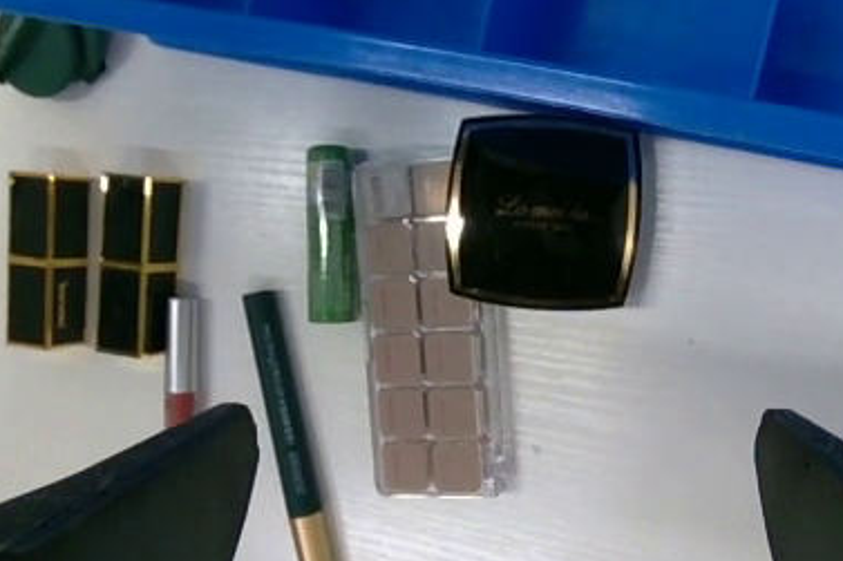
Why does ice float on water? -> Ice floats because it is less dense than liquid water.
Compute the distance along the gripper's forward axis from the finger tips to the black square compact @ 544,211. (Unit: inches) Digits only. -> 5.5
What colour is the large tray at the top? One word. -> Blue
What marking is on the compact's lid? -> Faint cursive lettering
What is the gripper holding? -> The gripper isn't holding anything; its jaws are open.
